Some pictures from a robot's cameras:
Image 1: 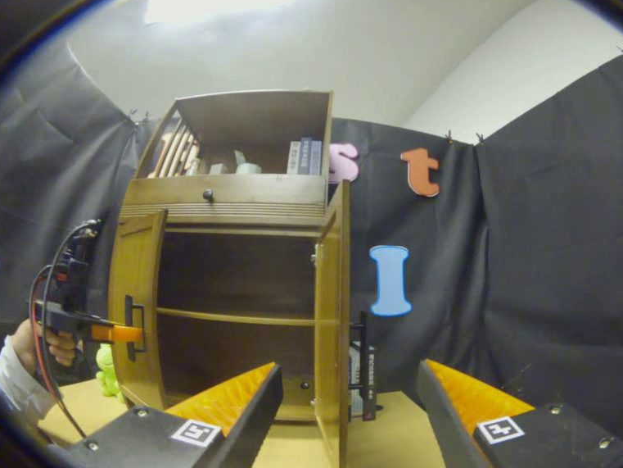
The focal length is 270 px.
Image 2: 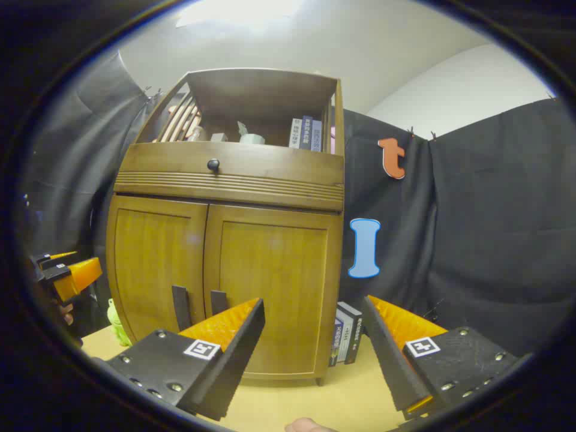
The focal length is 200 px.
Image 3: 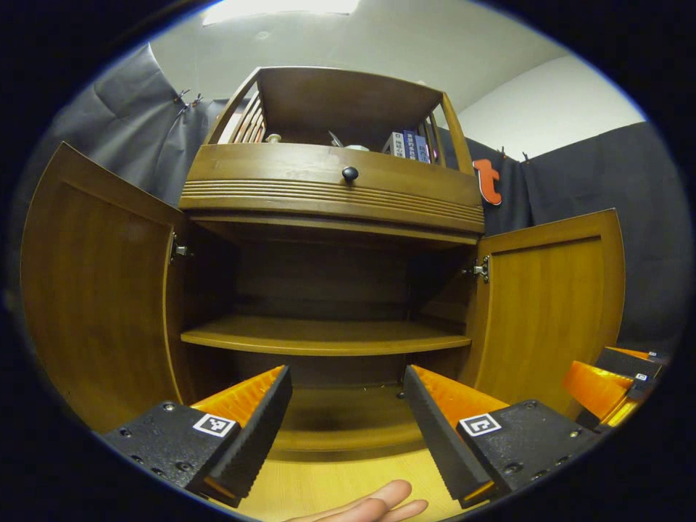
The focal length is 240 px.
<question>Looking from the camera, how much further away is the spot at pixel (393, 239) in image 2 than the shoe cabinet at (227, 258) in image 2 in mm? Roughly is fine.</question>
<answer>Measured from the camera, the spot at pixel (393, 239) in image 2 sits behind the shoe cabinet at (227, 258) in image 2 by 588 millimeters.</answer>
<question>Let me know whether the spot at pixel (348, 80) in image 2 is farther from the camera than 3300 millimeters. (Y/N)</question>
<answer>N</answer>
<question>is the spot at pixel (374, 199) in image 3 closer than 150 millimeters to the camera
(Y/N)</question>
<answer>N</answer>
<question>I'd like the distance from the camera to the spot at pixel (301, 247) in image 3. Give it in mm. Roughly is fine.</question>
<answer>The distance from the camera to the spot at pixel (301, 247) in image 3 comes out to 675 millimeters.</answer>
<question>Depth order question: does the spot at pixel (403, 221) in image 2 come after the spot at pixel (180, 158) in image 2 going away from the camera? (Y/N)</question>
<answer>Y</answer>
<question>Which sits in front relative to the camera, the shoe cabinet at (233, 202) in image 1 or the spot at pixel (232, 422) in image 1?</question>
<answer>In the depth comparison of the shoe cabinet at (233, 202) in image 1 and the spot at pixel (232, 422) in image 1, the closer one is the spot at pixel (232, 422) in image 1.</answer>
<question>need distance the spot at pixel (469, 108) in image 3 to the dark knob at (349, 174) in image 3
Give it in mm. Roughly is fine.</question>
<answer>The direct distance between the spot at pixel (469, 108) in image 3 and the dark knob at (349, 174) in image 3 works out to 2371 millimeters.</answer>
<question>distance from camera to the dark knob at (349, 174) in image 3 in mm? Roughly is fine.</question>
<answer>The dark knob at (349, 174) in image 3 appears at a camera distance of 323 millimeters.</answer>
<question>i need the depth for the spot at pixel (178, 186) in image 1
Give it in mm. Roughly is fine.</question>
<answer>The photo places the spot at pixel (178, 186) in image 1 at a depth of 618 millimeters.</answer>
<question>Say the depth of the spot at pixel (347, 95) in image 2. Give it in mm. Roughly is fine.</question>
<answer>Measured from the camera, the spot at pixel (347, 95) in image 2 is 1878 millimeters away.</answer>
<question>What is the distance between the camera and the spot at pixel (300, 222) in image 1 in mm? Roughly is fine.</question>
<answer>The depth of the spot at pixel (300, 222) in image 1 is 609 millimeters.</answer>
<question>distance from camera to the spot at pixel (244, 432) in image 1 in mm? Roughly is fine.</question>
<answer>In camera coordinates, the spot at pixel (244, 432) in image 1 has a depth of 74 millimeters.</answer>
